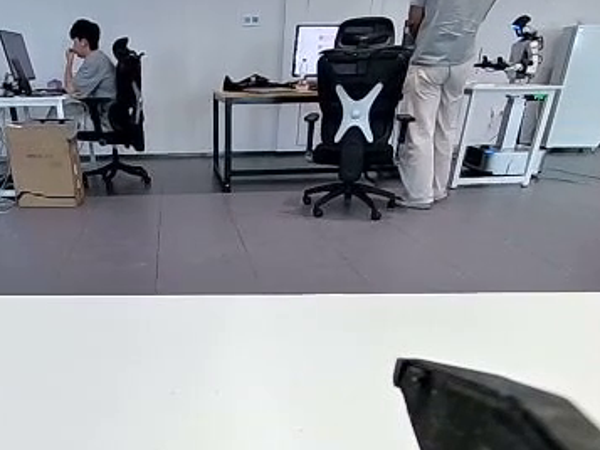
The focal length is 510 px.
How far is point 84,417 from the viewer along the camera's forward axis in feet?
0.851

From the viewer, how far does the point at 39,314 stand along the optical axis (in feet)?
1.202

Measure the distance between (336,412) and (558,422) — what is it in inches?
9.29

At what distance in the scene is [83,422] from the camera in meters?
0.255

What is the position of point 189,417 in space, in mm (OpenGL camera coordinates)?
(-61, -108, -269)

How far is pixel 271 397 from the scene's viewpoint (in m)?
0.295

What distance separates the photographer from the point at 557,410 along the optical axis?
0.069 metres

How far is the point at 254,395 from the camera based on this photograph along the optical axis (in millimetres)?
296

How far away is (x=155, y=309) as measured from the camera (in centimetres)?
39.0

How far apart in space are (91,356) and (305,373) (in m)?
0.144

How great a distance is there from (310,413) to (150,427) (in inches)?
3.59

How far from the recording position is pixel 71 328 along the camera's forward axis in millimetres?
349

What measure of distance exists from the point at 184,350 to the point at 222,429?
8.6 cm

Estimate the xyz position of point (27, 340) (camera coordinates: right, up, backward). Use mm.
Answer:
(-193, -79, -330)

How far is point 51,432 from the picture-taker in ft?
0.800

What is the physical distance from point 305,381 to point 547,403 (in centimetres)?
25.7

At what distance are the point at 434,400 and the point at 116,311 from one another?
340 millimetres

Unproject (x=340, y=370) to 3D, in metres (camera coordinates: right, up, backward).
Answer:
(0.027, -0.095, -0.332)
